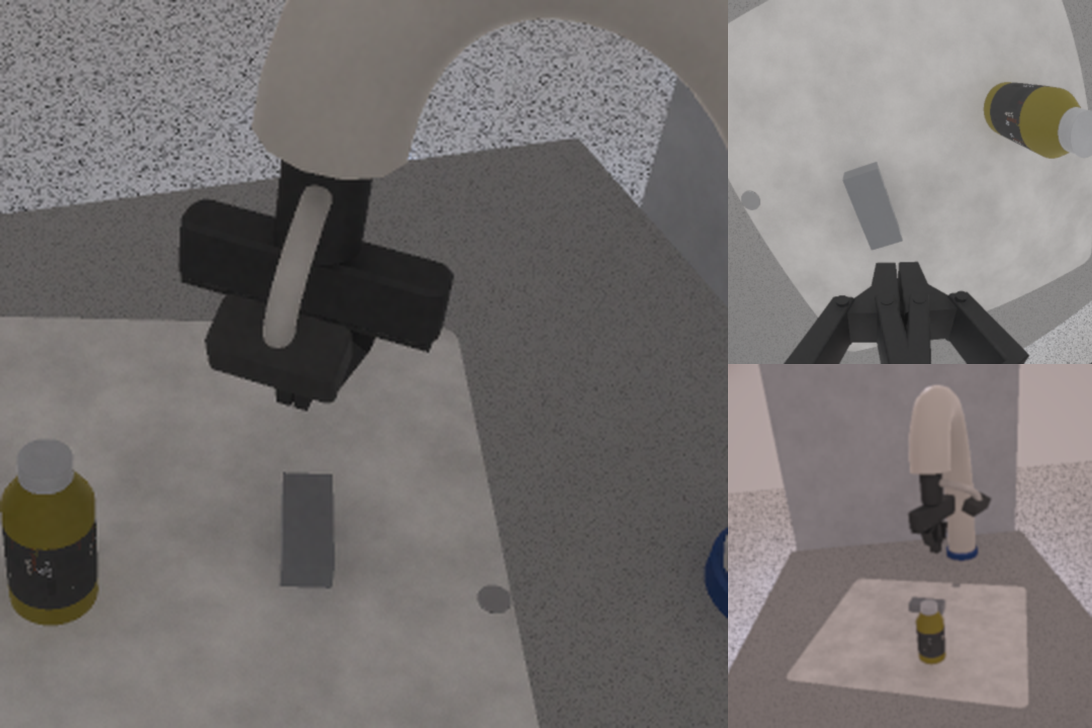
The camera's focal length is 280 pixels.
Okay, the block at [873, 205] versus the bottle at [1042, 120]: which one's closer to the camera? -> The bottle is closest.
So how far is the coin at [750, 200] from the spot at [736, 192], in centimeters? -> Approximately 1.8 centimeters.
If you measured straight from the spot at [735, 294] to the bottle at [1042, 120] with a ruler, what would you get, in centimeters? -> Looks like 37.7 centimeters.
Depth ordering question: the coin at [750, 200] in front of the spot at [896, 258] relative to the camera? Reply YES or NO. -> YES
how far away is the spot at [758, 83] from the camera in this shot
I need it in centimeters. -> Around 21.2 centimeters.
